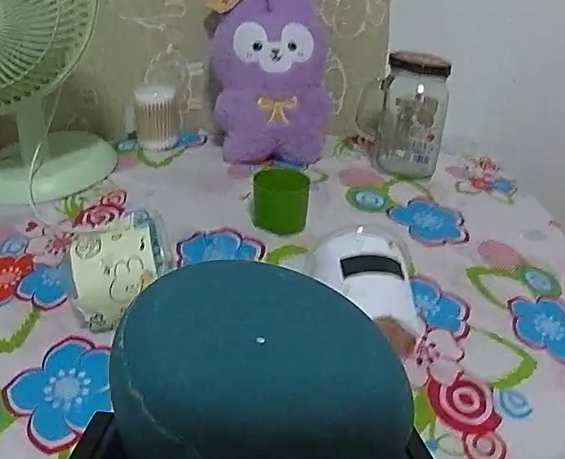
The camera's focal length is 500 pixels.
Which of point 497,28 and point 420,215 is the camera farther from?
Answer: Farther: point 497,28
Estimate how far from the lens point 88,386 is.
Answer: Its depth is about 0.291 m.
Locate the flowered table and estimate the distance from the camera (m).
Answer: 528,432, 0.276 m
